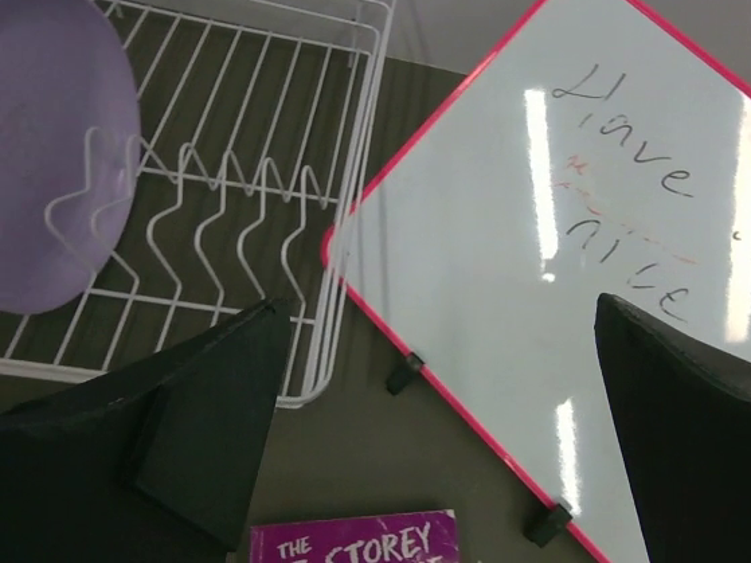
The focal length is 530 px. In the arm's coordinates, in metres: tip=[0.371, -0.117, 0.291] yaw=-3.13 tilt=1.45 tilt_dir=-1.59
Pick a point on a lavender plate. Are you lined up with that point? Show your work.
Lavender plate: pixel (67, 79)
Spot straight below the gripper: (346, 467)
Offset right in the picture ≈ -0.215 m
Offset up in the picture ≈ 0.207 m
Picture right, in the arm's axes = (cos(yaw), sin(yaw)) = (cos(-3.13), sin(-3.13)) = (-1.000, -0.012)
Picture up, in the arm's axes = (-sin(yaw), cos(yaw)) = (0.012, -1.000)
Move = offset right · picture right + offset up · picture up = -0.215 · (-1.000, -0.012) + 0.207 · (0.012, -1.000) = (0.217, -0.204) m
New position = tip + move = (0.371, -0.117) + (0.217, -0.204) = (0.588, -0.321) m
Length of the move = √(0.217² + (-0.204)²) = 0.298 m
Lined up (within 0.02 m)? 0.298 ≥ 0.02, so no
